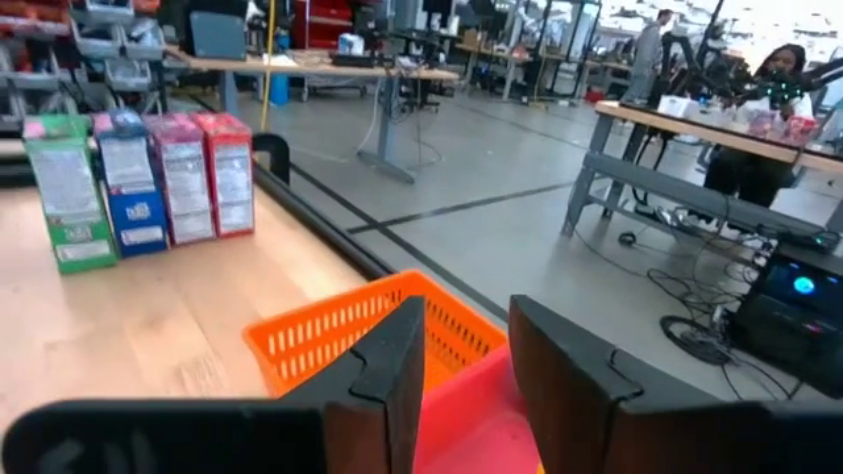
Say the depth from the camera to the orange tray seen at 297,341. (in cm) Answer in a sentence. From where the picture was taken, the orange tray seen at 297,341 is about 29.8 centimetres away.
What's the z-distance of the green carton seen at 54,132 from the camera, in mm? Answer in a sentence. The depth of the green carton seen at 54,132 is 340 millimetres.
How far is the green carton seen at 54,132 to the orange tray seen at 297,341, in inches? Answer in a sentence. The segment joining the green carton seen at 54,132 and the orange tray seen at 297,341 has a length of 10.5 inches.
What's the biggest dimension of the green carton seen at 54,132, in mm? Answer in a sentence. In the real world, the longest dimension of the green carton seen at 54,132 is about 132 millimetres.
